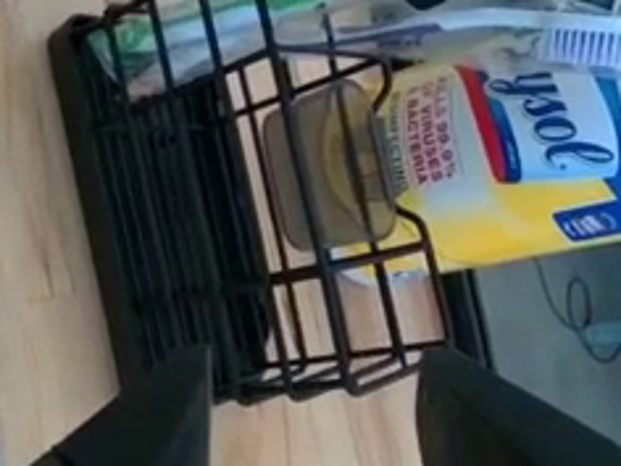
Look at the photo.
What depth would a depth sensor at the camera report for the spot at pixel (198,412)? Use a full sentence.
The depth of the spot at pixel (198,412) is 8.8 cm.
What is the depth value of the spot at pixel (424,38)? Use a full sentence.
Seen from the camera, the spot at pixel (424,38) lies at a depth of 29.8 cm.
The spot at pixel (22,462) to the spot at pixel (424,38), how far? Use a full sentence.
As the crow flies, the spot at pixel (22,462) to the spot at pixel (424,38) is 19.9 cm.
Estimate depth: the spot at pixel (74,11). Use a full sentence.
Looking through the camera, the spot at pixel (74,11) is about 33.8 cm away.
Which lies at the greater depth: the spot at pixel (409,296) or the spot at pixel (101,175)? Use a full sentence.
Of the spot at pixel (409,296) and the spot at pixel (101,175), the one farther from the camera is the spot at pixel (409,296).
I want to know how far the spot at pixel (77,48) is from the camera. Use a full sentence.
Seen from the camera, the spot at pixel (77,48) lies at a depth of 31.8 cm.
